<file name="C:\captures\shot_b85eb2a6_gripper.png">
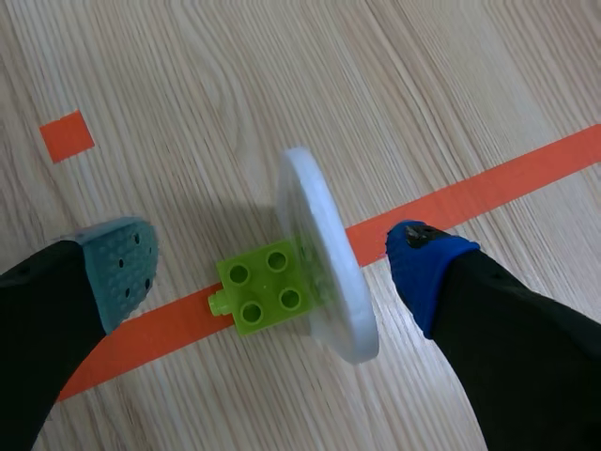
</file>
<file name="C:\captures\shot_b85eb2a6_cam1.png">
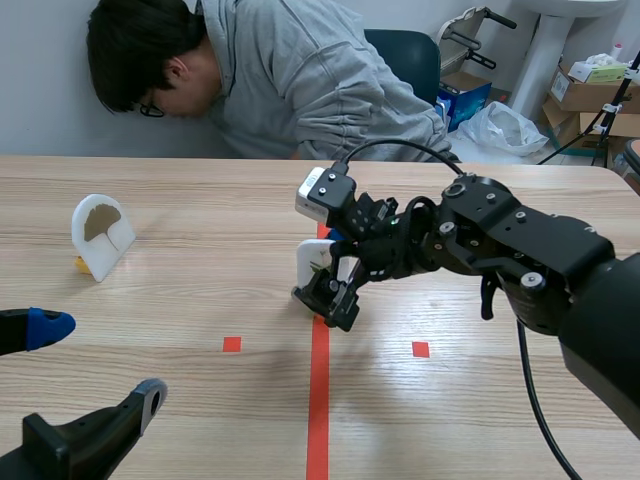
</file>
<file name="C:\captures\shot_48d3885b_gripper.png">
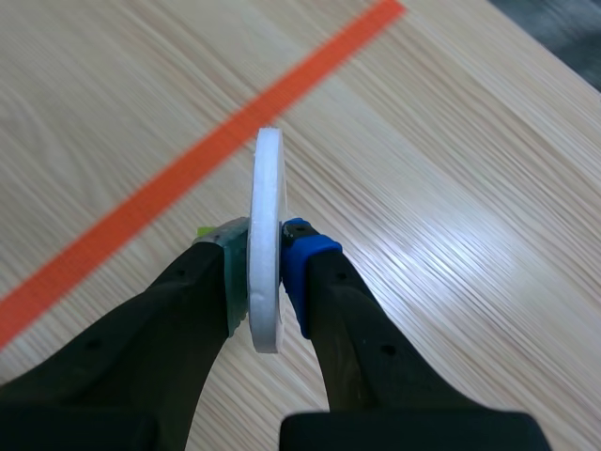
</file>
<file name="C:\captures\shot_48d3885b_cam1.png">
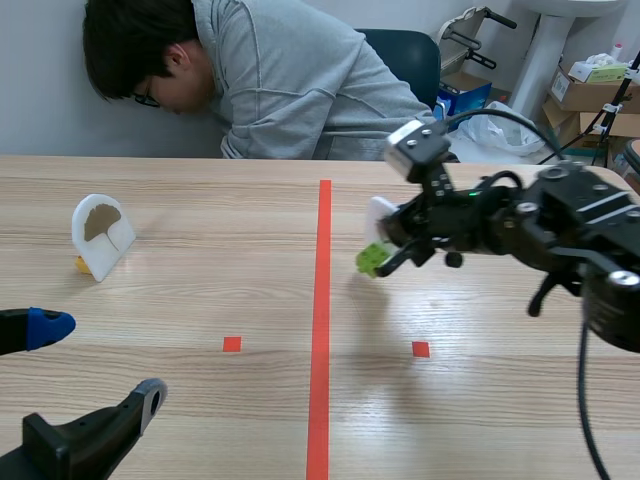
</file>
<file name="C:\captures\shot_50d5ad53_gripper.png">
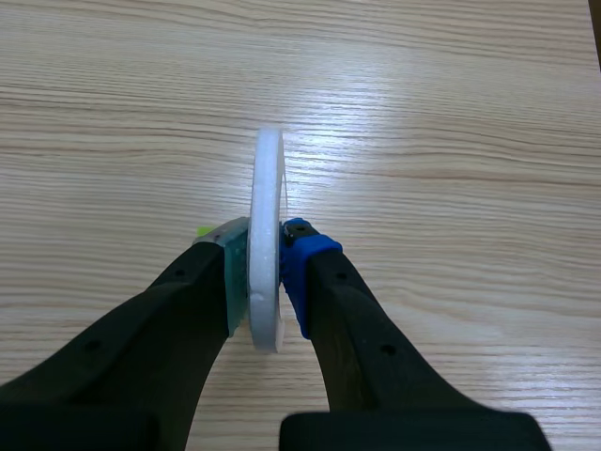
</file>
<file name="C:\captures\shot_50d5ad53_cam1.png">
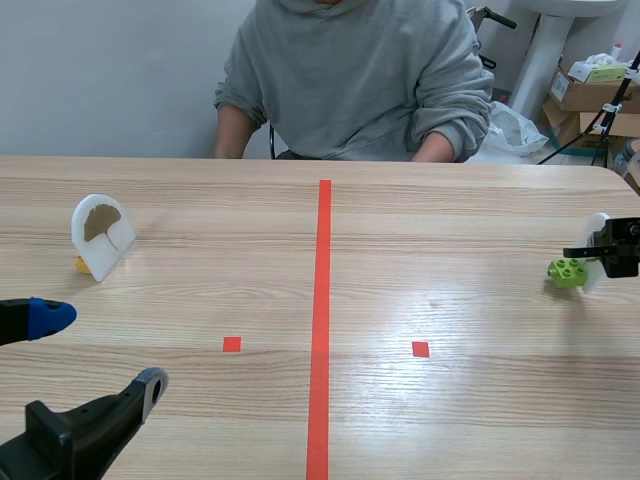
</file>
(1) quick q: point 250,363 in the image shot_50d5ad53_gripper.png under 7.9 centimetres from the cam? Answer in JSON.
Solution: {"answer": false}
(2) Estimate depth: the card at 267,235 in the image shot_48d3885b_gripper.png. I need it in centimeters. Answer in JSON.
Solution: {"answer_cm": 9.6}
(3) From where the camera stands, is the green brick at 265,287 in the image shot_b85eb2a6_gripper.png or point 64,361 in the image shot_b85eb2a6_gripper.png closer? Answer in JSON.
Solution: {"answer": "point 64,361 in the image shot_b85eb2a6_gripper.png"}
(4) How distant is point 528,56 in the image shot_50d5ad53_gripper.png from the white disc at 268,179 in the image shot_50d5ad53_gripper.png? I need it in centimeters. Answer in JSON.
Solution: {"answer_cm": 23.6}
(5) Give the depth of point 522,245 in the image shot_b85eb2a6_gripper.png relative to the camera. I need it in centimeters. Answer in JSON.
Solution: {"answer_cm": 19.7}
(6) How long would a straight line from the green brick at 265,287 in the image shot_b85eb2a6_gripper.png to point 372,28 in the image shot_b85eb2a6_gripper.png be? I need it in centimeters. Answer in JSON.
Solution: {"answer_cm": 16.2}
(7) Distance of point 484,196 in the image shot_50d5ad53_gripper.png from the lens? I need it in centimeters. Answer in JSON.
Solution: {"answer_cm": 21.6}
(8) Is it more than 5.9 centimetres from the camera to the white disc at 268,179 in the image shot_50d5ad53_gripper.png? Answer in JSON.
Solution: {"answer": true}
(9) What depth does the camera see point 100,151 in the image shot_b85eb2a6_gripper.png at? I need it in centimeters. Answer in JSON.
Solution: {"answer_cm": 18.1}
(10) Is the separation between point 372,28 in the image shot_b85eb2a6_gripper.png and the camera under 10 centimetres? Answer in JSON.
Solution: {"answer": false}
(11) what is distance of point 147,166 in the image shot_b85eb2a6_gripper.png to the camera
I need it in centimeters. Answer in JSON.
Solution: {"answer_cm": 18.3}
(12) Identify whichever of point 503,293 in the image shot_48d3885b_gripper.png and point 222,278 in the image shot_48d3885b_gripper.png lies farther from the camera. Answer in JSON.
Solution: {"answer": "point 503,293 in the image shot_48d3885b_gripper.png"}
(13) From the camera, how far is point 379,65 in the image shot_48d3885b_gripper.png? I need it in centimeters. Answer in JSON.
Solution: {"answer_cm": 26.7}
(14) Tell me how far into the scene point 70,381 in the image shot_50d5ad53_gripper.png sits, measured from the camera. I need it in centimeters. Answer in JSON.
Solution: {"answer_cm": 5.5}
